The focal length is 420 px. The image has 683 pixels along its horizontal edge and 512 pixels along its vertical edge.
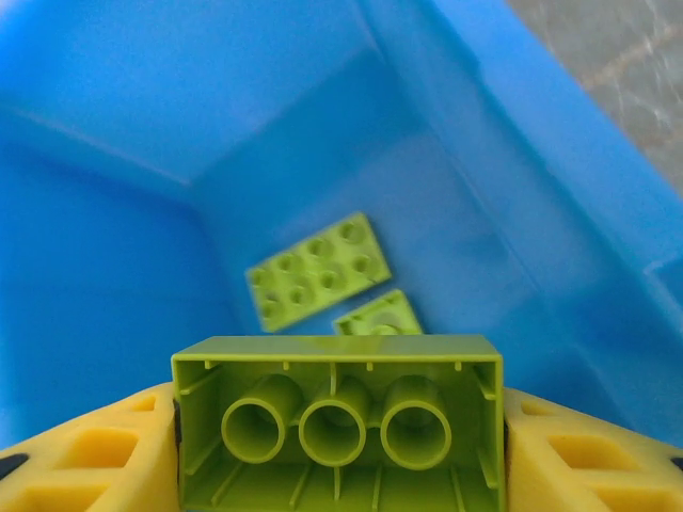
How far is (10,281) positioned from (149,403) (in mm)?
70

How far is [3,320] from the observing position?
11.1 centimetres

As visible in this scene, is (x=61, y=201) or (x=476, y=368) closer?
(x=476, y=368)

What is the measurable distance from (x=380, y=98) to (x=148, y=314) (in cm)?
13.9

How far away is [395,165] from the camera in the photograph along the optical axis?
191 mm

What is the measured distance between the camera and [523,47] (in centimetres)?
6.8

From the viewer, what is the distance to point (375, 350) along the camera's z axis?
3.15 inches

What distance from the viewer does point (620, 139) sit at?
60 millimetres

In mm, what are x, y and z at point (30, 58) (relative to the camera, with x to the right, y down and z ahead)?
(-109, -67, 143)

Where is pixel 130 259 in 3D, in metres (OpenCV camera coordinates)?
(-0.084, 0.003, 0.162)

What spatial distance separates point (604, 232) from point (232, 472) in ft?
0.264

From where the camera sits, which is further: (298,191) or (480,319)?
(298,191)

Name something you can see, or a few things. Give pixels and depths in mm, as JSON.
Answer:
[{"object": "olive-green brick", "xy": [336, 416], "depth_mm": 86}, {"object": "green plates", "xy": [317, 283], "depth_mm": 182}]

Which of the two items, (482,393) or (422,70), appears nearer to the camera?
(482,393)

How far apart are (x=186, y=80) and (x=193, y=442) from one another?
153 millimetres

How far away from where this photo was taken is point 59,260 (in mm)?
134

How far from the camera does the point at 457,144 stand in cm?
17.1

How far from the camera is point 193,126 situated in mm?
200
